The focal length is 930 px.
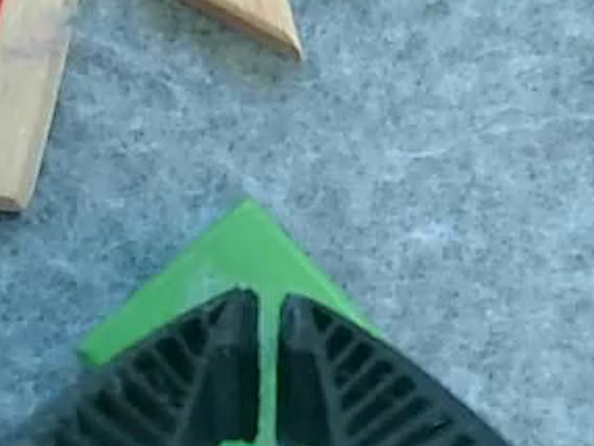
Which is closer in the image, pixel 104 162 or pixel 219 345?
pixel 219 345

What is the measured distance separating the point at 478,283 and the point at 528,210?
0.61 inches

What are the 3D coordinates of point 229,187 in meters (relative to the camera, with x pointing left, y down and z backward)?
(0.011, -0.006, -0.157)

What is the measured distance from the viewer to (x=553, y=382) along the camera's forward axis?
0.501ft

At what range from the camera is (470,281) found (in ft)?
0.511

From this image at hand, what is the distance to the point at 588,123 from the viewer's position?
16.3 centimetres

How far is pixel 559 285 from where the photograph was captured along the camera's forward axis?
0.513 ft

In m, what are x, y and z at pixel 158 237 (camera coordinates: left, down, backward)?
(0.023, 0.002, -0.155)

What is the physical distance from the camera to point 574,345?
6.07 inches

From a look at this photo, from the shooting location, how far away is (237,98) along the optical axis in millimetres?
161

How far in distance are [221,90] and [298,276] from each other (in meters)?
0.037

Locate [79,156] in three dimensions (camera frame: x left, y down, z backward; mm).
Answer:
(36, -11, -157)

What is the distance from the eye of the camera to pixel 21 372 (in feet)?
0.490

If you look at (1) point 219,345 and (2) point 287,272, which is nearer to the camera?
(1) point 219,345

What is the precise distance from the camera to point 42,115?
0.503ft

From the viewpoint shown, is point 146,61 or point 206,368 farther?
point 146,61

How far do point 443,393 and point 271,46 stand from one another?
0.078 meters

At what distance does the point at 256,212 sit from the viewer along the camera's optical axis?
14.8 cm

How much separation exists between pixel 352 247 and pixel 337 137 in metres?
0.019

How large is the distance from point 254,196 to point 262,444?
40 millimetres

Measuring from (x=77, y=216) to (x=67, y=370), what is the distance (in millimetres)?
25
